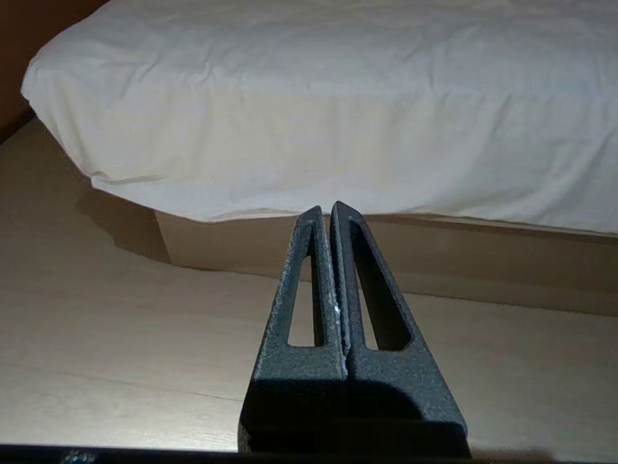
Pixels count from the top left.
distance camera to the pale wooden floor near [38, 309] (meters):
0.94
more distant of the spot at pixel [255, 267] / the spot at pixel [331, 111]:
spot at pixel [255, 267]
further back: the spot at pixel [486, 386] or the spot at pixel [138, 22]:
spot at pixel [486, 386]
distance the spot at pixel [331, 111] to the pale wooden floor near [38, 309] (meters):
0.81
